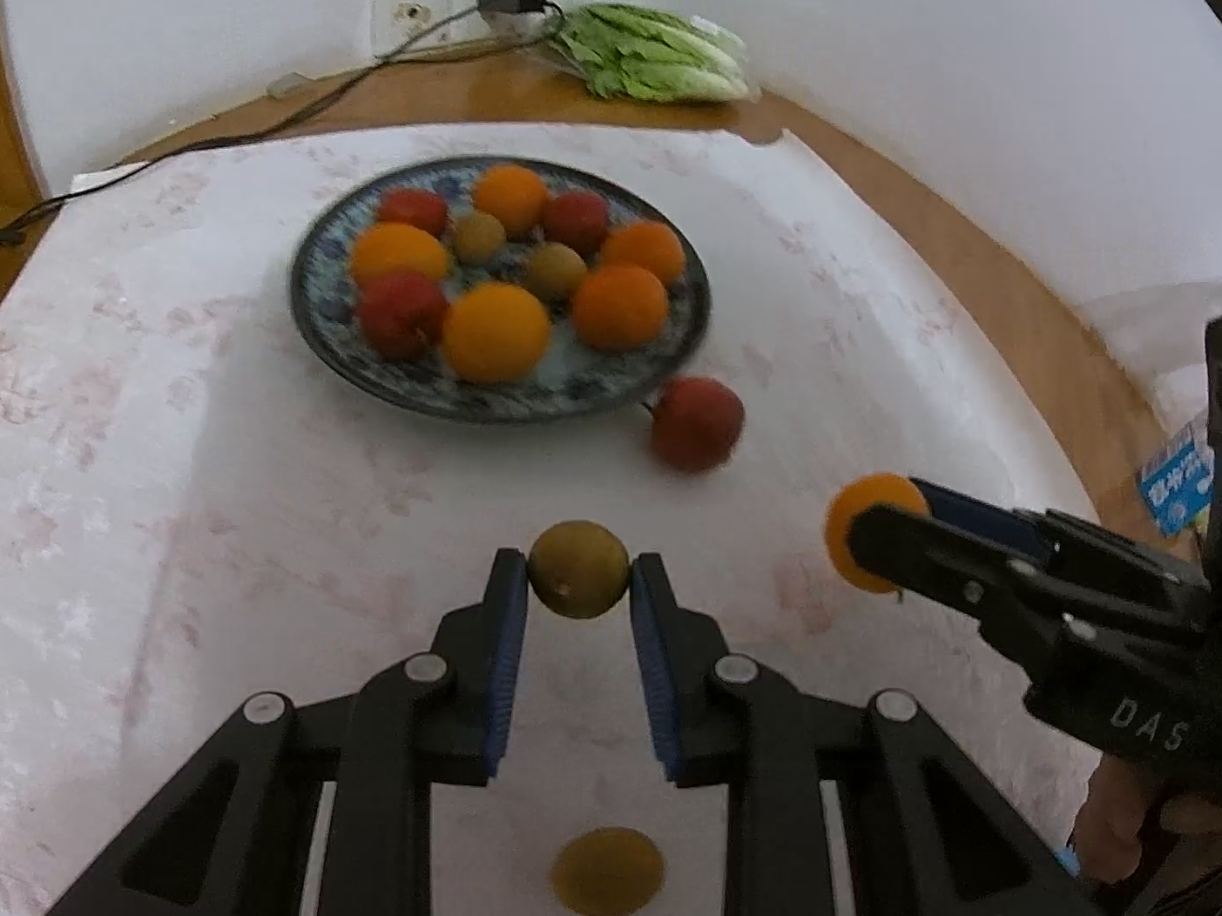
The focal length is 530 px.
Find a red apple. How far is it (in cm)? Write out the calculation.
Position in the image: (698, 423)
Edge pixels: (671, 470), (718, 380)
Apparent size = sqrt((718 - 671)^2 + (470 - 380)^2) = 102 px
Physical size ≈ 3.4 cm
Depth = focal length * physical size / apparent size = 530 * 3.4 / 102 = 17.7 cm
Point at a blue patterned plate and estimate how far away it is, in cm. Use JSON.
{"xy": [352, 365], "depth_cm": 17.0}
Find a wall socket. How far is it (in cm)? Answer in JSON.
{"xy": [413, 12], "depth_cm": 38.8}
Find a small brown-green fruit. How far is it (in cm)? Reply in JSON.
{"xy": [578, 567], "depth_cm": 11.5}
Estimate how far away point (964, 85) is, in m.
0.379
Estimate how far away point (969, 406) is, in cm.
23.8
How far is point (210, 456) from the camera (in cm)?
15.4
